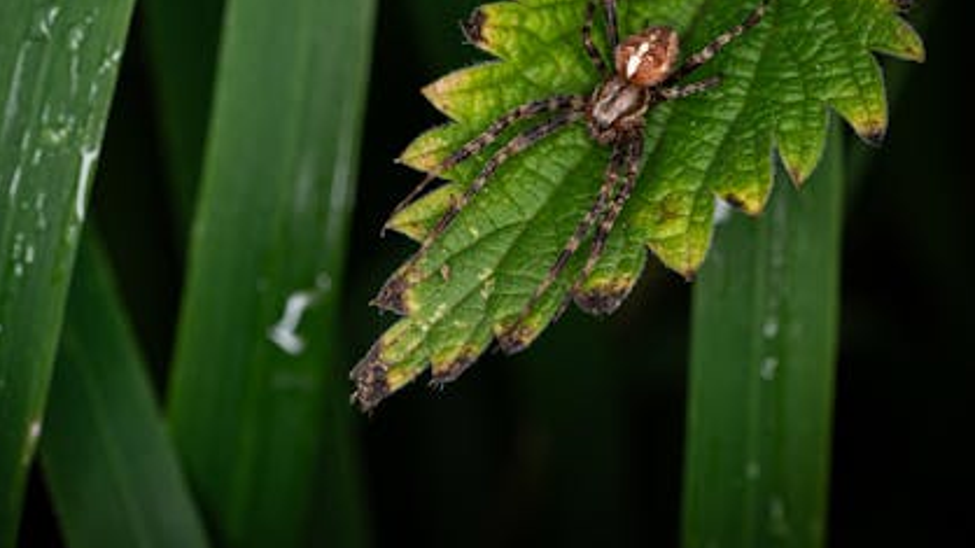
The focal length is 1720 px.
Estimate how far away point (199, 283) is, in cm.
12.7
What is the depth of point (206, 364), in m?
0.127
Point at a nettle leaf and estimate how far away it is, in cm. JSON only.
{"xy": [684, 141], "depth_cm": 10.9}
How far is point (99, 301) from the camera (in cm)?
12.4
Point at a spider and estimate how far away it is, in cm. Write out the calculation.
Pixel: (600, 117)
Opposite edges: (409, 267), (763, 1)
Size in the image = √((763 − 409)² + (267 − 1)²) = 443 px
Physical size ≈ 2.9 cm
Depth = focal length × physical size / size in the image = 1720 × 2.9 / 443 = 11.3 cm
